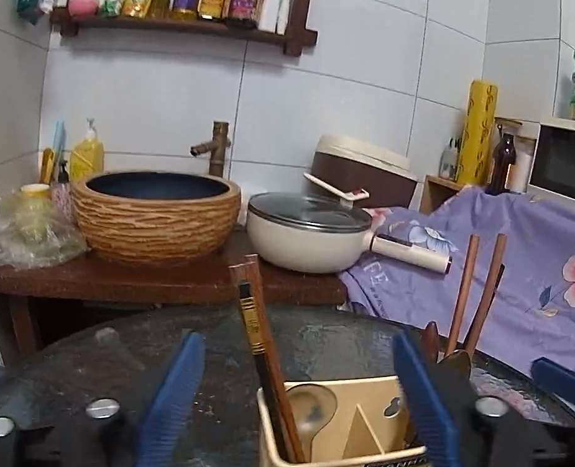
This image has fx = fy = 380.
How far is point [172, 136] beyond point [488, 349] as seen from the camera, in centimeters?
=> roughly 38.4 centimeters
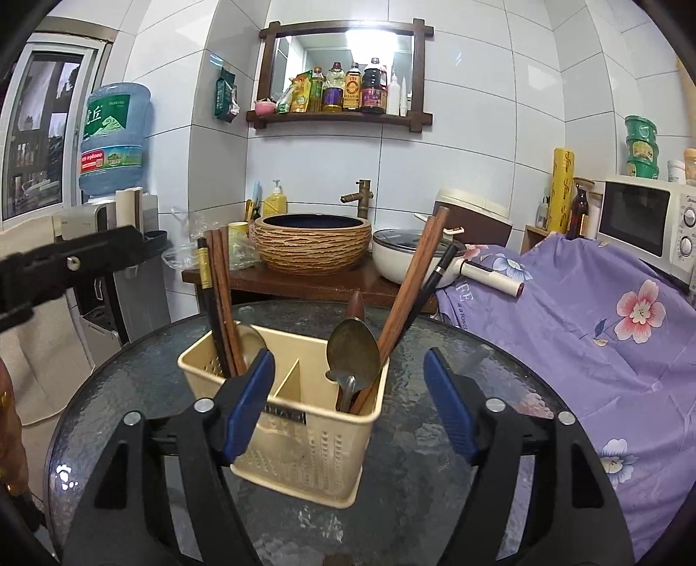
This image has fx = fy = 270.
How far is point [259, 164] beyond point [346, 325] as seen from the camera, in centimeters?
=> roughly 90.6 centimeters
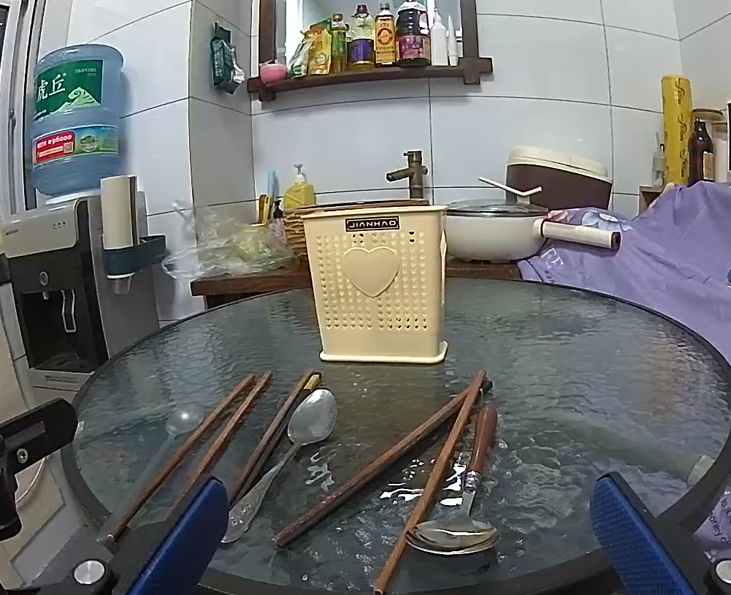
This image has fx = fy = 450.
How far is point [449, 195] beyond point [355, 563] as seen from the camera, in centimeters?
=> roughly 118.9 centimeters
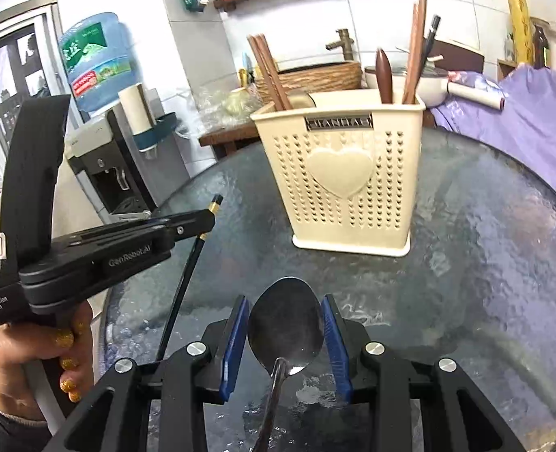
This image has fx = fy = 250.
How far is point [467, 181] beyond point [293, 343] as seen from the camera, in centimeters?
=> roughly 20.0 centimeters
